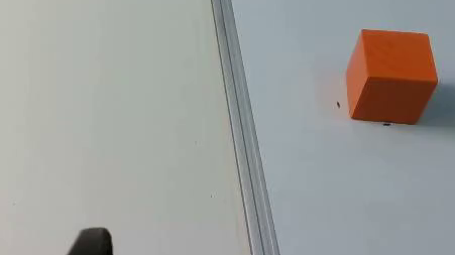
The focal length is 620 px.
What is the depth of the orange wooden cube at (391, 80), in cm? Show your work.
Actual size ≈ 6.9 cm
Edges: (388, 122), (395, 31)
Size in the image = sqrt((395 - 388)^2 + (122 - 31)^2) = 91 px
Distance = focal length * actual size / size in the image = 620 * 6.9 / 91 = 47.0 cm
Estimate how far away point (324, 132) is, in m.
0.470
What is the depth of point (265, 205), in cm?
43.1
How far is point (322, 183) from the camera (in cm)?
44.2
